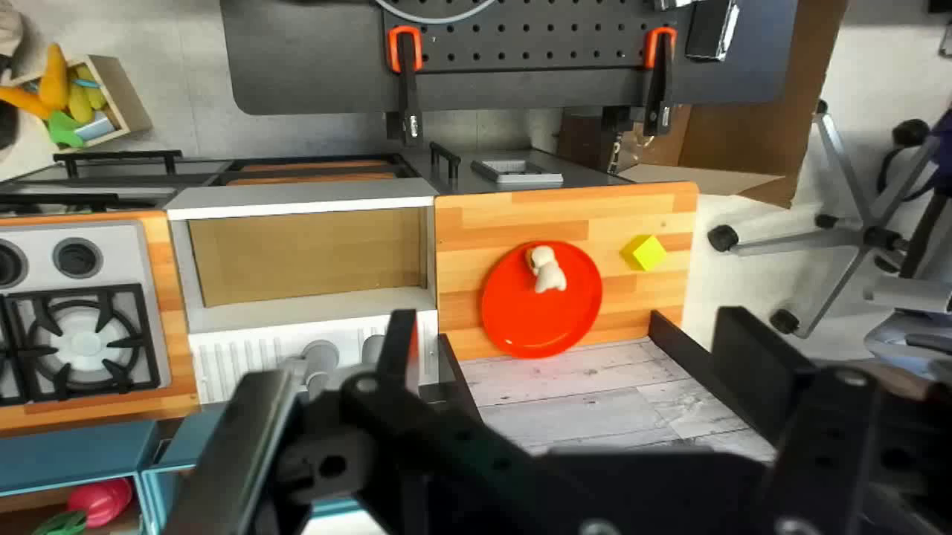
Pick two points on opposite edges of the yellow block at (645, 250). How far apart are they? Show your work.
True size ≈ 5.7 cm
Edges: (628, 265), (657, 241)
Apparent size = √((657 − 628)² + (265 − 241)²) = 38 px
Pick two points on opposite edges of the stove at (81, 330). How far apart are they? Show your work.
True size ≈ 22.0 cm
Edges: (75, 224), (85, 396)
Apparent size = √((85 − 75)² + (396 − 224)²) = 172 px
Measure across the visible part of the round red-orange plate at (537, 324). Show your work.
True size ≈ 17.8 cm
Edges: (482, 299), (601, 299)
Apparent size = 601 − 482 = 119 px
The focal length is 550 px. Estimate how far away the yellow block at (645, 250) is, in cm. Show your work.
Depth = focal length × true size ÷ apparent size = 550 × 5.7 ÷ 38 = 82.5 cm
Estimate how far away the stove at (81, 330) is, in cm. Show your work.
Depth = focal length × true size ÷ apparent size = 550 × 22.0 ÷ 172 = 70.3 cm
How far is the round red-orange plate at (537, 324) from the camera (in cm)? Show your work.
Depth = focal length × true size ÷ apparent size = 550 × 17.8 ÷ 119 = 82.3 cm
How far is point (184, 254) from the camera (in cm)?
72.5
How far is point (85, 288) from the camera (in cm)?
65.4
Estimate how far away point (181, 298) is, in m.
0.703
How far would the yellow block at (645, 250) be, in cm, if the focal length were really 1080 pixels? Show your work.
Depth = focal length × true size ÷ apparent size = 1080 × 5.7 ÷ 38 = 162.0 cm
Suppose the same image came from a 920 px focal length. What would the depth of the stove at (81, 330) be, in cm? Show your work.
Depth = focal length × true size ÷ apparent size = 920 × 22.0 ÷ 172 = 117.7 cm
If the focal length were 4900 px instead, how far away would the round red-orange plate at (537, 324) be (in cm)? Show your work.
Depth = focal length × true size ÷ apparent size = 4900 × 17.8 ÷ 119 = 732.9 cm
